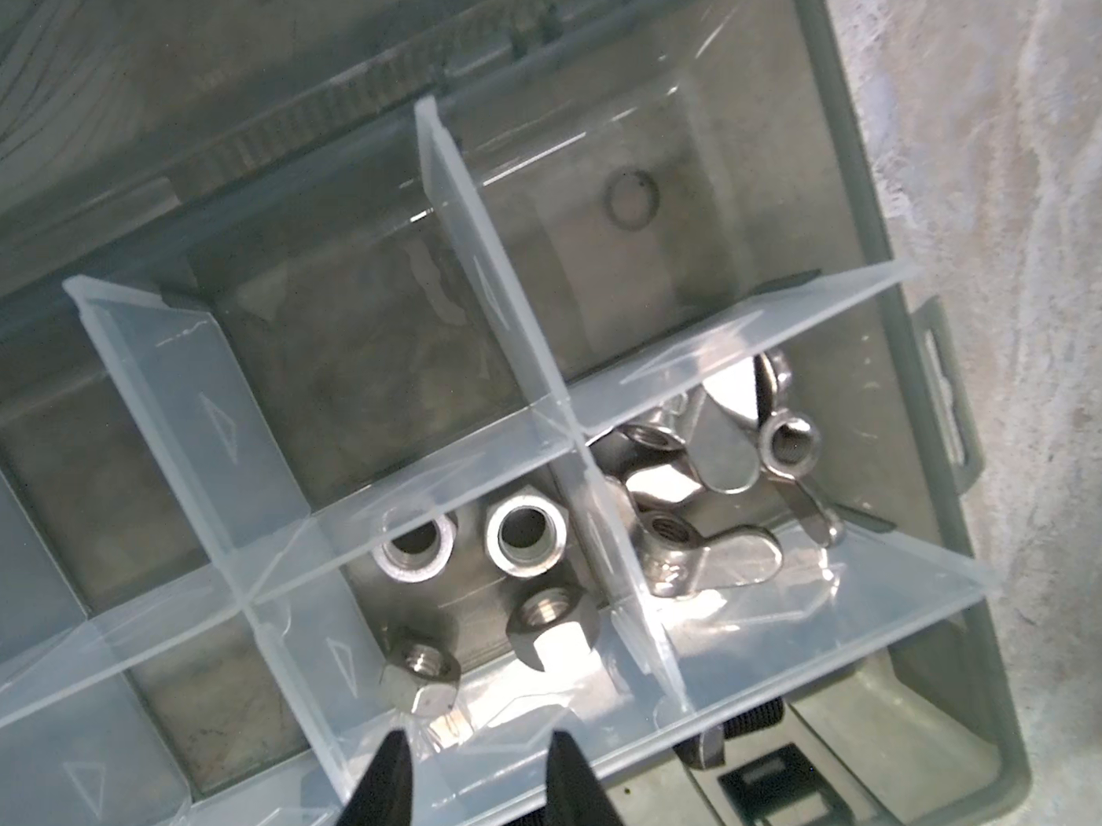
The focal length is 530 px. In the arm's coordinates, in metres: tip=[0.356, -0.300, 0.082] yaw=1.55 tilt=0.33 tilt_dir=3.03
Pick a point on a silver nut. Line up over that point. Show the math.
Silver nut: pixel (554, 622)
Spot straight below the gripper: (465, 592)
Gap right in the image ~ 0.024 m
Gap up in the image ~ 0.000 m
Image right, in the arm's axes = (cos(yaw), sin(yaw)) = (cos(1.55), sin(1.55)) = (0.021, 1.000)
Image up, in the arm's axes = (-sin(yaw), cos(yaw)) = (-1.000, 0.021)
Move = gap right * image right + gap up * image up = 0.024 * (0.021, 1.000) + 0.000 * (-1.000, 0.021) = (0.001, 0.024) m
New position = tip + move = (0.356, -0.300) + (0.001, 0.024) = (0.357, -0.276) m
Distance to move = sqrt(0.001**2 + 0.024**2) = 0.024 m
Lined up before the move (within 0.02 m)? 0.024 >= 0.02, so no
